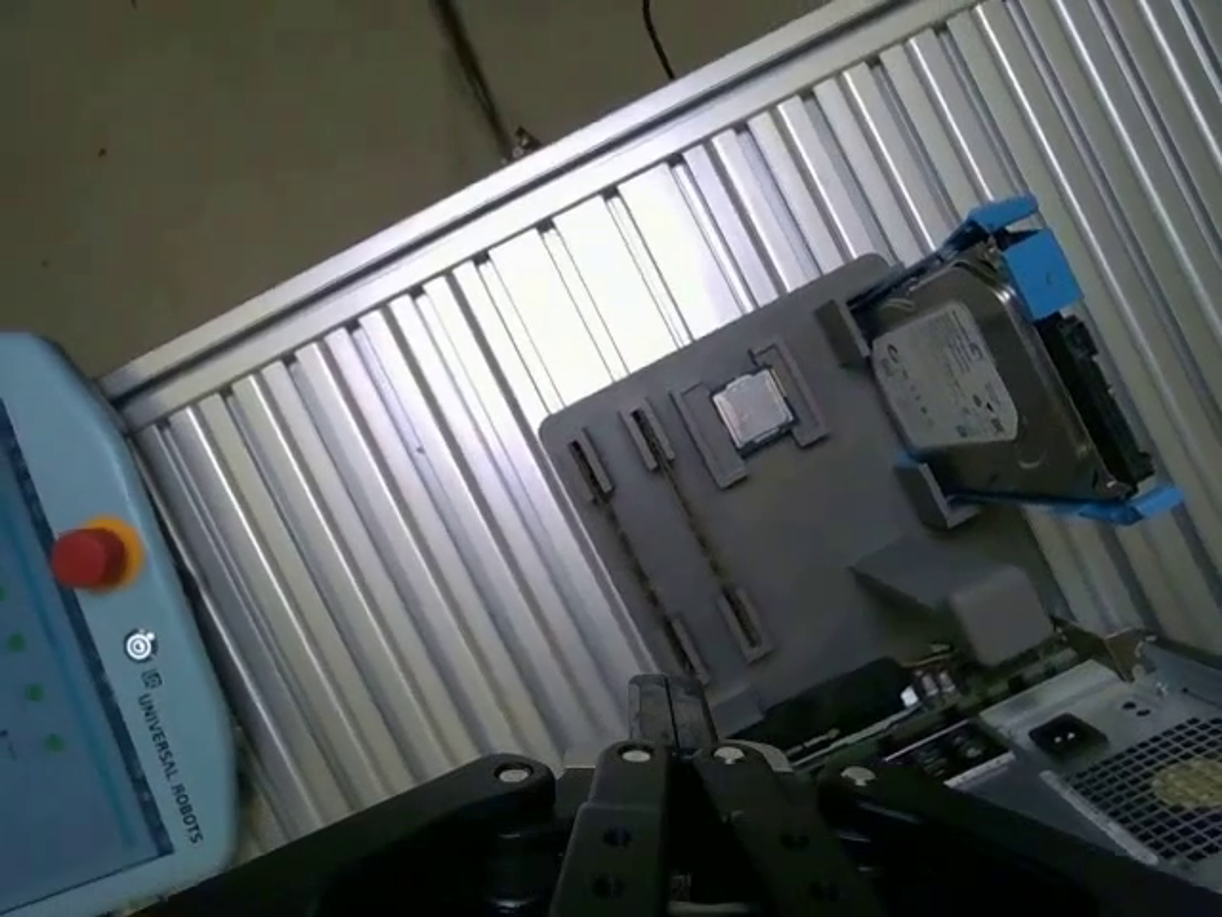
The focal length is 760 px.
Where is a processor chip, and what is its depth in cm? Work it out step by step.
Pixel: (753, 405)
Edges: (723, 423), (783, 393)
Size in the image = √((783 - 723)² + (423 - 393)²) = 67 px
Actual size ≈ 3.4 cm
Distance = focal length × actual size / size in the image = 760 × 3.4 / 67 = 38.6 cm
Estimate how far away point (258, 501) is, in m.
0.414
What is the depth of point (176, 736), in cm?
37.7
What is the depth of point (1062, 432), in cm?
26.0
